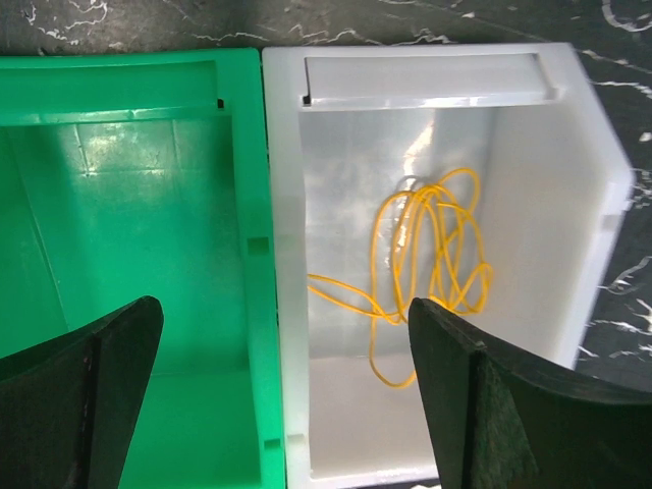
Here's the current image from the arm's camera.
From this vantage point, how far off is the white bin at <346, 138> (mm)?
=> 207 mm
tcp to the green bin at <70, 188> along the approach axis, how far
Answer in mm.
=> 70 mm
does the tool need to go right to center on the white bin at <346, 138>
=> Yes
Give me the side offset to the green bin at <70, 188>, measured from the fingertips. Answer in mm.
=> 99 mm to the left
